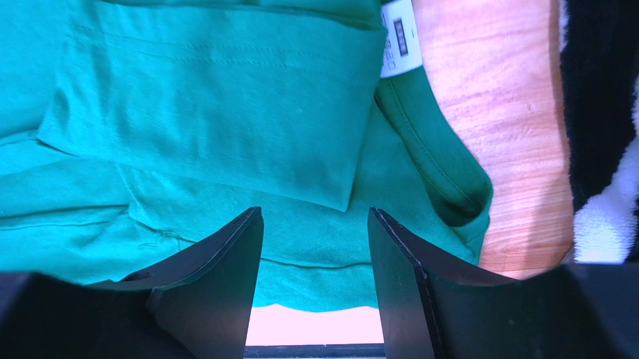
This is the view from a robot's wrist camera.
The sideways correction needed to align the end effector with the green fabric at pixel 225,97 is 4 centimeters to the left.
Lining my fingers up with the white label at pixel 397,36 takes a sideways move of 4 centimeters to the right.
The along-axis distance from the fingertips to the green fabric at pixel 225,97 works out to 5 centimeters.
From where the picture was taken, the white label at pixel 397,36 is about 14 centimeters away.
